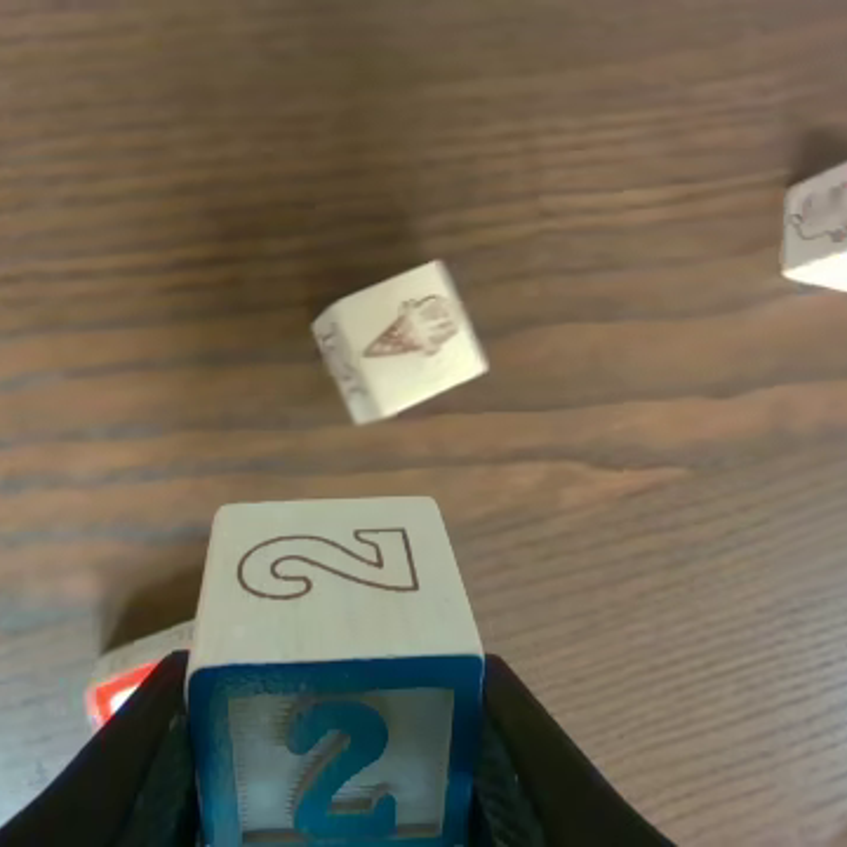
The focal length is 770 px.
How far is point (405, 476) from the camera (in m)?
0.212
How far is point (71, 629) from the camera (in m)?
0.193
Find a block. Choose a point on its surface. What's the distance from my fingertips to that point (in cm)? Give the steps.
Where the fingertips would meet: at (321, 694), depth ≈ 9.5 cm
Block: at (335, 671), depth ≈ 7.3 cm
Forward = object depth − fingertip depth = 7.3 − 9.5 = -2.2 cm
Right of the fingertips ≈ 0.2 cm
Down from the fingertips ≈ -1.0 cm
Straight-line distance = √(forward² + right² + down²) = √((-2.2)² + 0.2² + (-1.0)²) = 2.4 cm
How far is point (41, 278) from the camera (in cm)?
19.7
